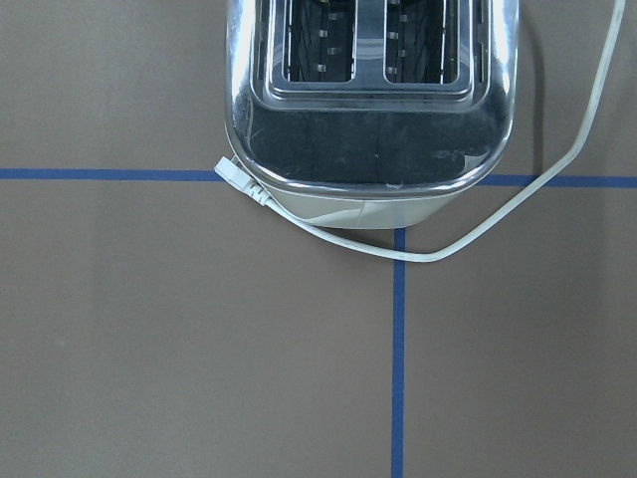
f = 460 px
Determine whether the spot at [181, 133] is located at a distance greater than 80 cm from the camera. no
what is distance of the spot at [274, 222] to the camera 41.4 cm
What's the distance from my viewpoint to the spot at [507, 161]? 40.5 cm
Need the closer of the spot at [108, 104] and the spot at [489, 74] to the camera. the spot at [489, 74]
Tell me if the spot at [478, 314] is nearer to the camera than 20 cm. no
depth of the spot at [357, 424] 39.5 cm
